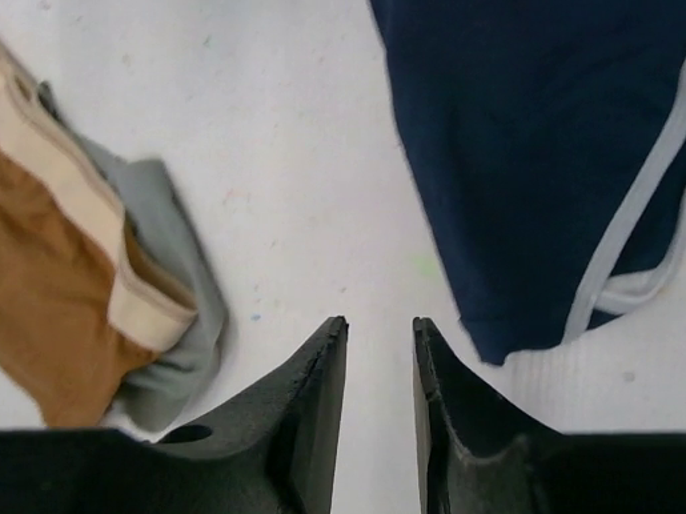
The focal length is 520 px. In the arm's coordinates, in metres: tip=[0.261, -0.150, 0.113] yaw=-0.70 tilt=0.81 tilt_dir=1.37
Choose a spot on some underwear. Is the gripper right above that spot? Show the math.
Underwear: at (568, 51)
Going straight down, the gripper lands at: (482, 265)
Gap right in the image: about 0.033 m
Gap up in the image: about 0.090 m
Image right, in the arm's axes = (cos(yaw), sin(yaw)) = (cos(-0.70), sin(-0.70)) = (0.765, -0.644)
Image up, in the arm's axes = (-sin(yaw), cos(yaw)) = (0.644, 0.765)
Move = gap right * image right + gap up * image up = 0.033 * (0.765, -0.644) + 0.090 * (0.644, 0.765) = (0.083, 0.048) m
Target = tip + move = (0.261, -0.150) + (0.083, 0.048) = (0.344, -0.102) m
Distance to move = sqrt(0.083^2 + 0.048^2) = 0.096 m
Lined up (within 0.02 m)? 0.096 >= 0.02, so no
